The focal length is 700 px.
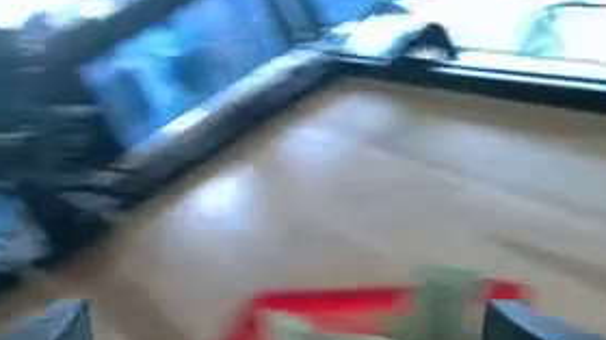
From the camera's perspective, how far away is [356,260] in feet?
1.591

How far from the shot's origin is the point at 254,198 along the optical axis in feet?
2.116

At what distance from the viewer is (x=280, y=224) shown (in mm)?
580

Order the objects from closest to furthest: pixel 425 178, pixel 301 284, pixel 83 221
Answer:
pixel 301 284
pixel 425 178
pixel 83 221

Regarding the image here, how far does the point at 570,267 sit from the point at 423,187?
0.526 feet

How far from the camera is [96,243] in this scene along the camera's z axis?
715 mm

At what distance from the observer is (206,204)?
681 millimetres

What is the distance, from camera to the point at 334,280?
18.62 inches

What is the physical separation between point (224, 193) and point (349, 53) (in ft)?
0.877

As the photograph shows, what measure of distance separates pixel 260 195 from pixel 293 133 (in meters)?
0.126

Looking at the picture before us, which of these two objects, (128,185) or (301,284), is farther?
(128,185)

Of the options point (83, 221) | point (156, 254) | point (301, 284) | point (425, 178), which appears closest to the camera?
point (301, 284)

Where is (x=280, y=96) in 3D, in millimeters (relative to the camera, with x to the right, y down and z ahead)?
(-30, -88, 859)

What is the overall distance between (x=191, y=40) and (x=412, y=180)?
46.18 inches

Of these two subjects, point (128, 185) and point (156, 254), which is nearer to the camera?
point (156, 254)

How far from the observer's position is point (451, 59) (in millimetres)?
698

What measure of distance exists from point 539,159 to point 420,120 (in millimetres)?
158

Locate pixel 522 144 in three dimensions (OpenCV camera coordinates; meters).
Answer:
(0.158, -0.018, 0.531)

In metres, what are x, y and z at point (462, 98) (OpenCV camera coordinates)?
(0.140, -0.063, 0.649)

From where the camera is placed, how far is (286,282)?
1.622 feet

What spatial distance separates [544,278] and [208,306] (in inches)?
9.32

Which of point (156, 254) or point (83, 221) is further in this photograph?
point (83, 221)

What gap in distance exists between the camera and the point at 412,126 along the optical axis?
0.640 meters
